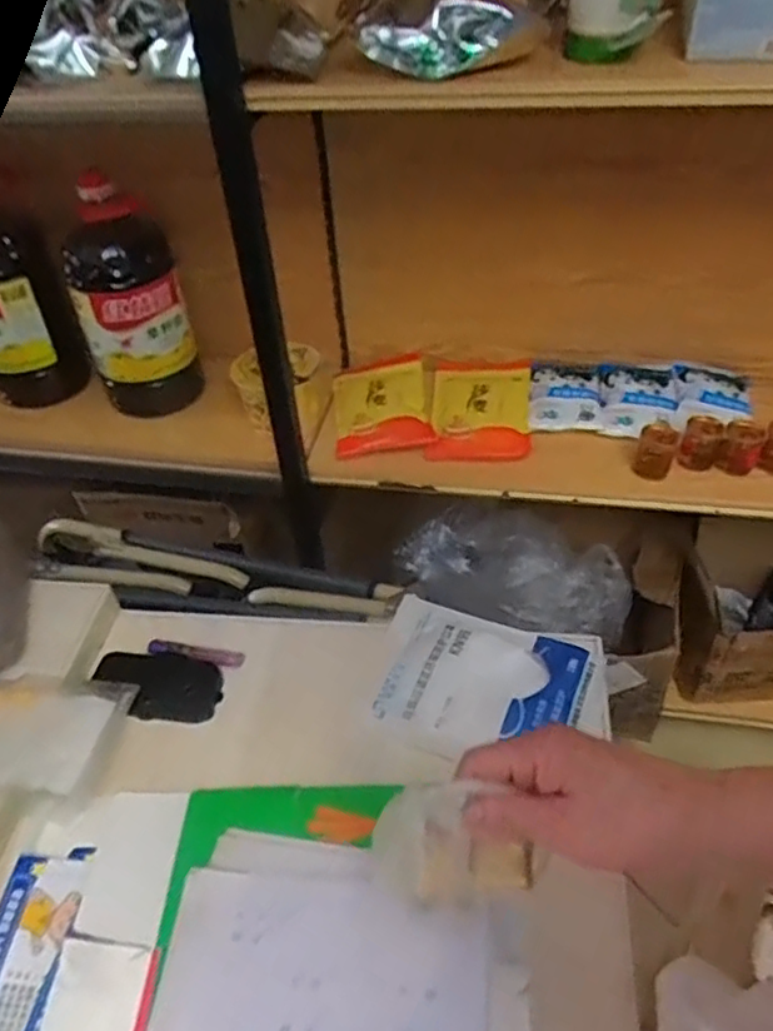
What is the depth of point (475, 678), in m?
0.590
